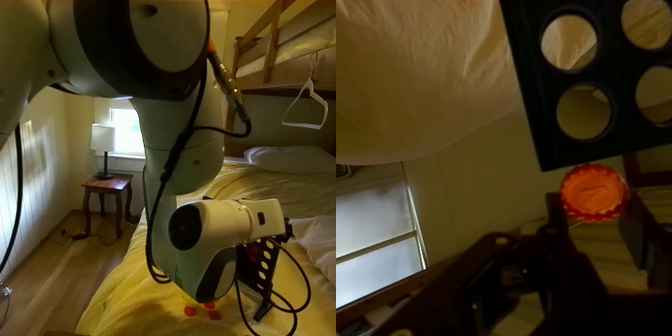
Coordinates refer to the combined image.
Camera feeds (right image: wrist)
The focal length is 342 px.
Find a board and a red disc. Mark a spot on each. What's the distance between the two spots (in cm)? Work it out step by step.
Board: at (623, 105), depth ≈ 14.7 cm
Red disc: at (594, 193), depth ≈ 15.6 cm
Gap in the image plane ≈ 4.0 cm
Depth gap = 15.6 − 14.7 = 0.9 cm
Distance = √(gap in the image plane² + depth gap²) = √(4.0² + 0.9²) = 4.1 cm
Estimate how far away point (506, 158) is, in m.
1.574
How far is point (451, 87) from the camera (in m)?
0.429
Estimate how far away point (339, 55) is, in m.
0.369
